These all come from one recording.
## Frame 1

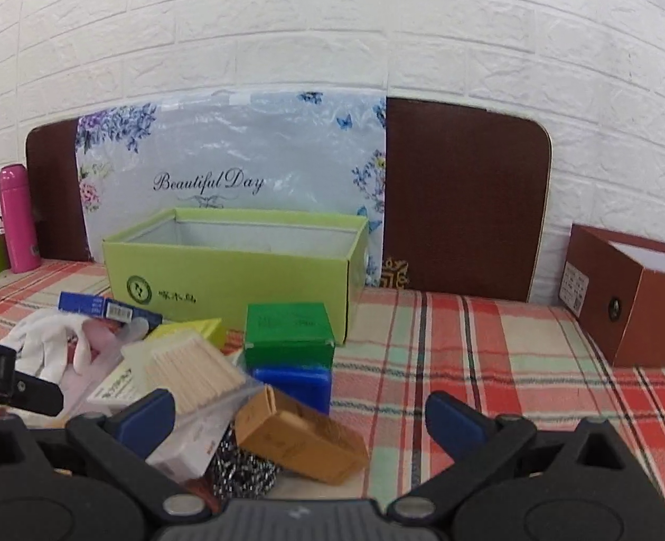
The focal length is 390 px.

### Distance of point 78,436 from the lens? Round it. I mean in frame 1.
7 centimeters

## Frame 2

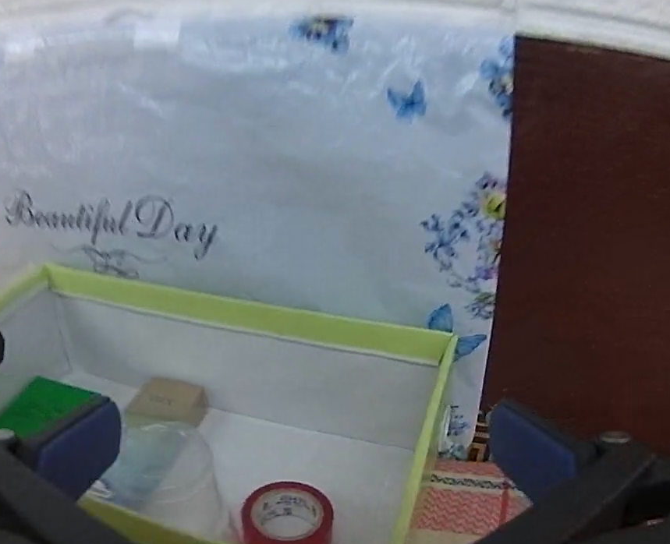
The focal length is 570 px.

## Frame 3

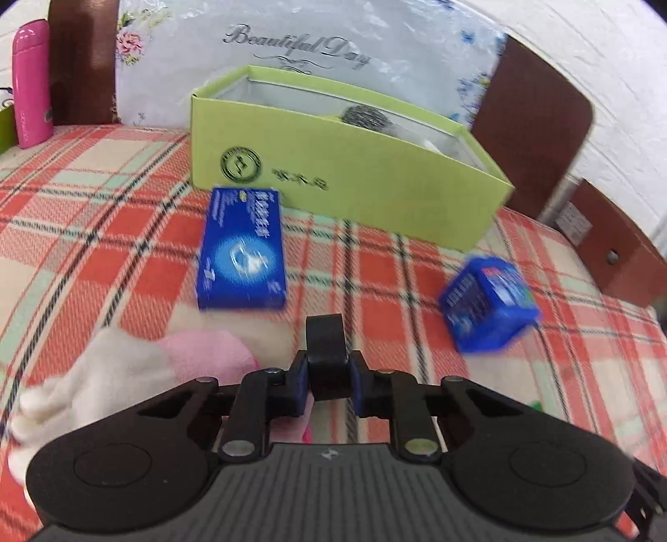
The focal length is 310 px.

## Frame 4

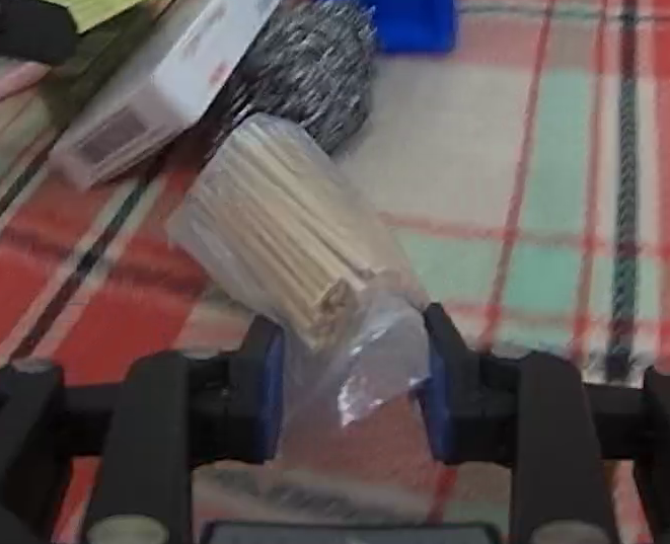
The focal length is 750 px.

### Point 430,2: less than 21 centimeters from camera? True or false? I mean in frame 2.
False

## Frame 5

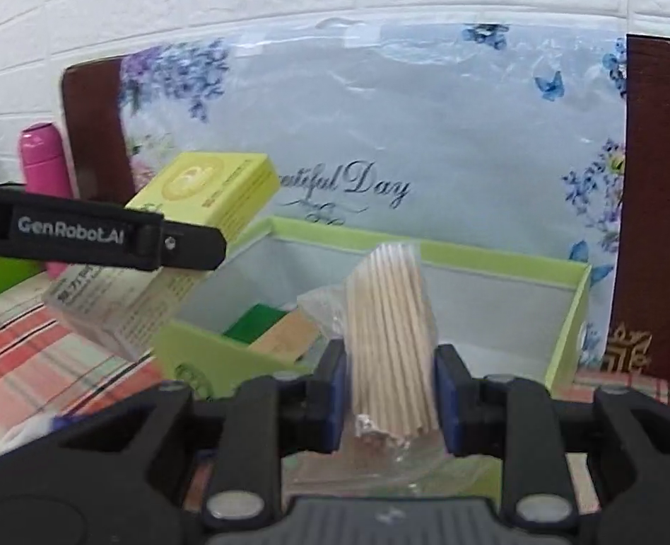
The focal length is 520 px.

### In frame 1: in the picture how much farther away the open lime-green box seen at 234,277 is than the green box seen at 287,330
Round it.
10 centimeters

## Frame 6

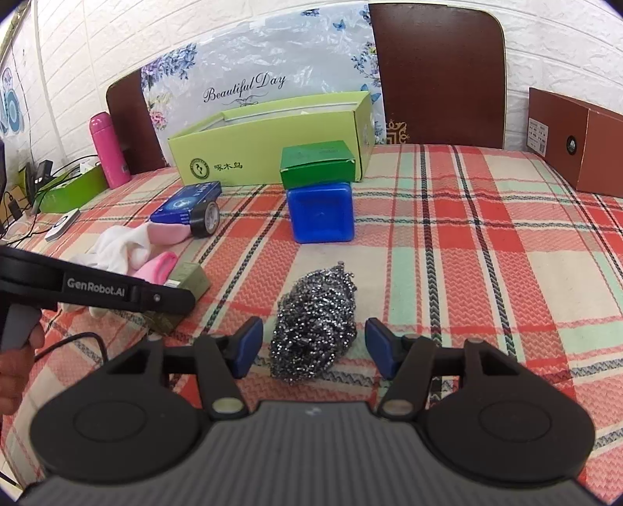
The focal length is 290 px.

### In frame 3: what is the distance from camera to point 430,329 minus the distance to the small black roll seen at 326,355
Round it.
8 centimeters

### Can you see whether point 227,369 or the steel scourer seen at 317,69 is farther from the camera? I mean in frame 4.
The steel scourer seen at 317,69

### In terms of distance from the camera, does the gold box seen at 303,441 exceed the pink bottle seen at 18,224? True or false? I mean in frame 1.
False

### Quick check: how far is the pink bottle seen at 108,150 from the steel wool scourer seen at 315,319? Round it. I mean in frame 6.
69 centimeters

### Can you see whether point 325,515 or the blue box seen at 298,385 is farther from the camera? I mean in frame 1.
The blue box seen at 298,385

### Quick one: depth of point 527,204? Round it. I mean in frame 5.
34 centimeters

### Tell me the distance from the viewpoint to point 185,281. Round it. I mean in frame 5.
21 centimeters

